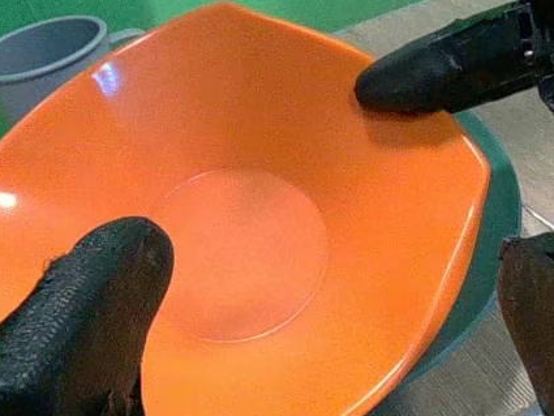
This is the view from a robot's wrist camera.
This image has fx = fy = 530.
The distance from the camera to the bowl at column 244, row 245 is 10.1 inches.
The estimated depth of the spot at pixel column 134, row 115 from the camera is 10.6 inches.
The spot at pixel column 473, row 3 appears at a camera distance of 19.2 inches.
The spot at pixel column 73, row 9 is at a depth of 15.3 inches.
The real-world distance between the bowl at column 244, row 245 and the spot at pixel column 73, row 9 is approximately 9.8 inches.
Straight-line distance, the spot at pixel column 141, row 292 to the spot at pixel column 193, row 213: 7.3 inches.
